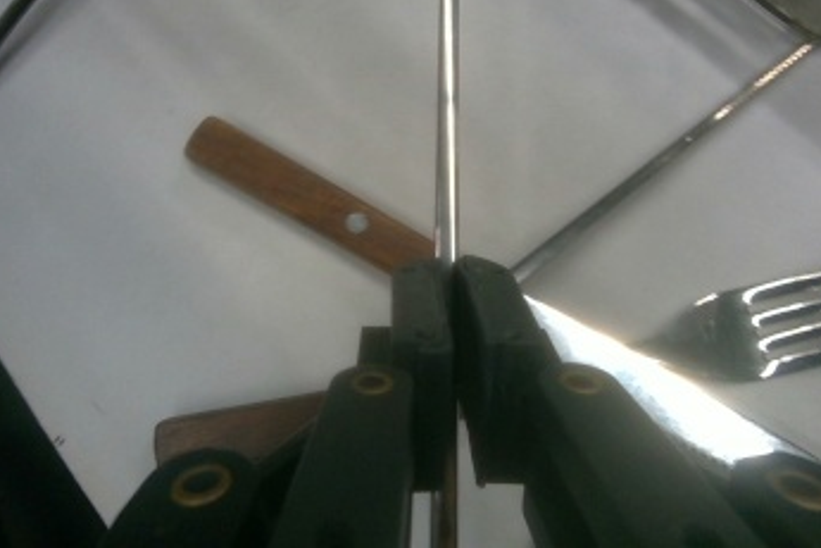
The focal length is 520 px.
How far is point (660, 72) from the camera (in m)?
0.159
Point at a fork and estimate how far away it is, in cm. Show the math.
Pixel: (788, 325)
Edges: (767, 281), (786, 372)
Apparent size = sqrt((786 - 767)^2 + (372 - 281)^2) = 93 px
Real size ≈ 2.4 cm
Depth = focal length * real size / apparent size = 520 * 2.4 / 93 = 13.4 cm
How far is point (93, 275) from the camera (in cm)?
16.1
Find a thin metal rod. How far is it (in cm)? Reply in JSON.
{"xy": [543, 253], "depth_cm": 14.9}
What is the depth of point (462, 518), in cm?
13.4
